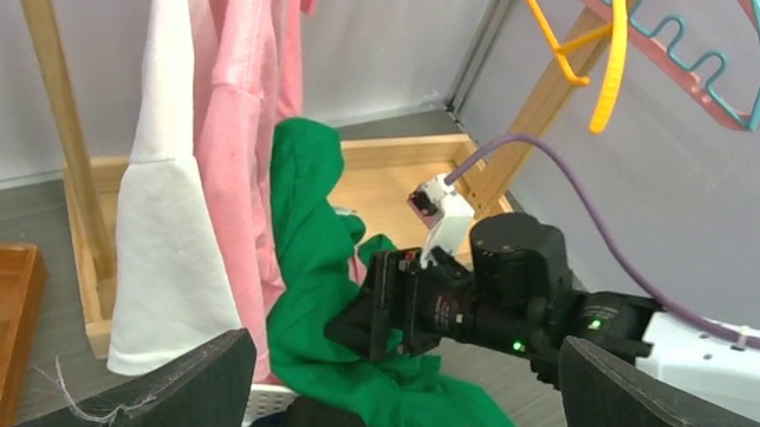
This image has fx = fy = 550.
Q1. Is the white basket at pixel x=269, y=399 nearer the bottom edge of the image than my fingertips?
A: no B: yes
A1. B

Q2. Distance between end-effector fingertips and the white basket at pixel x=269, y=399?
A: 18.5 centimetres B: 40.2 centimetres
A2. B

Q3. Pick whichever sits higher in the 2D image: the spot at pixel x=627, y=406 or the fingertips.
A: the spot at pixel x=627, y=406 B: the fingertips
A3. B

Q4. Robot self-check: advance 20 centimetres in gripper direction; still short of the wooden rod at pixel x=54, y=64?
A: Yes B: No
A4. A

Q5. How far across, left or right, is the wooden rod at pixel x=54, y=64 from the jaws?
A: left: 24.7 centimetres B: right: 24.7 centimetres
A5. A

